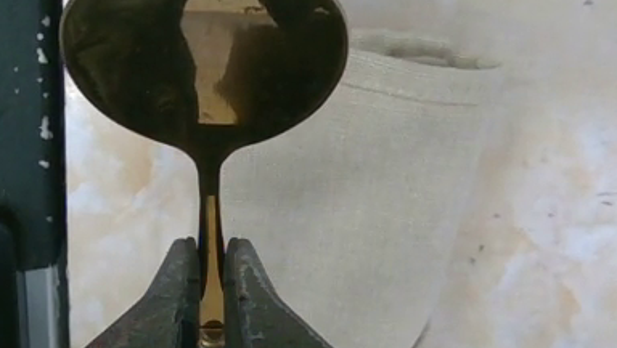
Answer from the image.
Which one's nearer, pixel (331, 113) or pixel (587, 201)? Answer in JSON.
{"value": "pixel (331, 113)"}
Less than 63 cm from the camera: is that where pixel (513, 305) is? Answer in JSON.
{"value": true}
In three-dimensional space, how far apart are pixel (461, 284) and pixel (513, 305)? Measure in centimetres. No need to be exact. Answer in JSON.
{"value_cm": 2}
